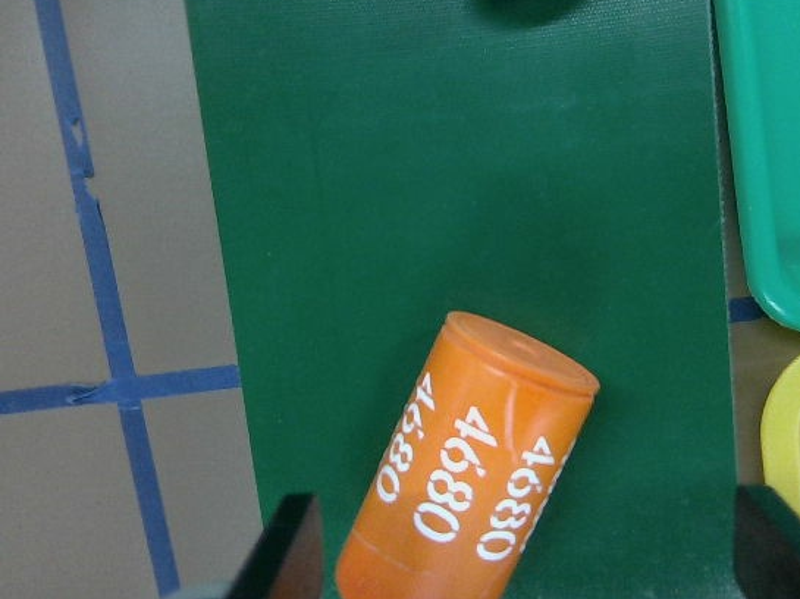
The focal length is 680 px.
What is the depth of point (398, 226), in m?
0.202
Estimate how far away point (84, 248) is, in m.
0.276
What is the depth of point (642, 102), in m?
0.198
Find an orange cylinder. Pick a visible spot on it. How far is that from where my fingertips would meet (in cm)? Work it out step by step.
Where the fingertips would meet: pixel (522, 505), depth ≈ 16.0 cm
Orange cylinder: pixel (496, 407), depth ≈ 16.3 cm
Ahead = object depth - fingertip depth = 16.3 - 16.0 = 0.3 cm
Right of the fingertips ≈ -0.6 cm
Down from the fingertips ≈ -2.2 cm
Straight-line distance = sqrt(ahead^2 + right^2 + down^2) = sqrt(0.3^2 + (-0.6)^2 + (-2.2)^2) = 2.3 cm
